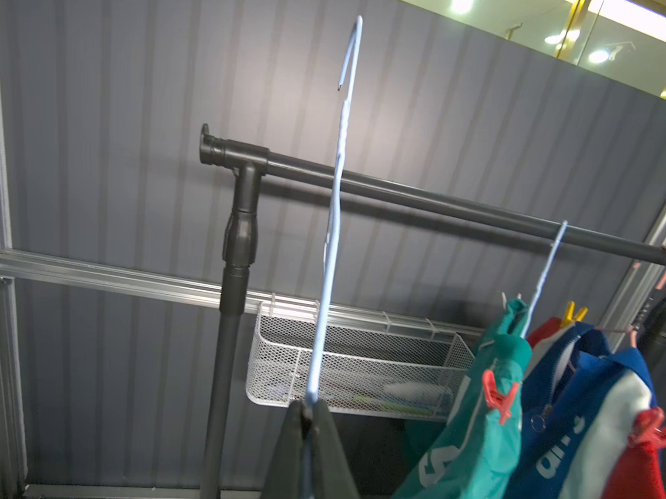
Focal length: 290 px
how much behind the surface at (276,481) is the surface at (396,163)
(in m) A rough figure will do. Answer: Depth difference is 0.44 metres.
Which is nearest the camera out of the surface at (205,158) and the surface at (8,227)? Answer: The surface at (205,158) is closest.
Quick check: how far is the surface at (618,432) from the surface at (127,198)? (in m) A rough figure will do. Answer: I get 0.69 metres.
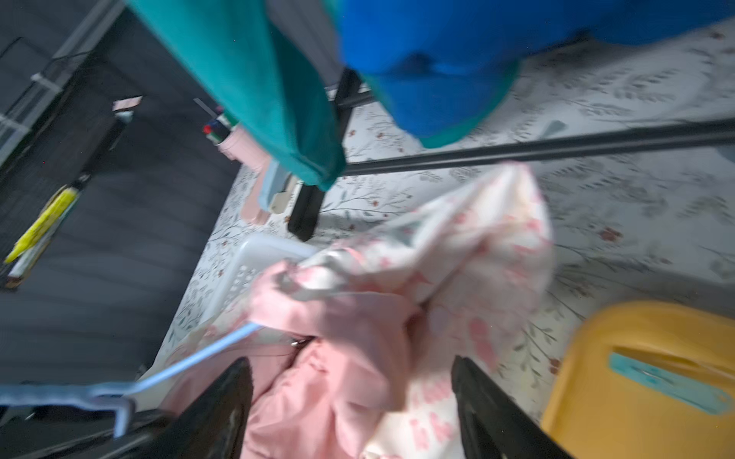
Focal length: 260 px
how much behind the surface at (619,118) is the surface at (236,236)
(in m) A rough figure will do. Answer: Depth difference is 0.34 metres.
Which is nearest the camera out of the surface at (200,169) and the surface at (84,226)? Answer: The surface at (84,226) is closest.
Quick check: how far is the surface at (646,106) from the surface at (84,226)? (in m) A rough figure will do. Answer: I get 0.92 metres.
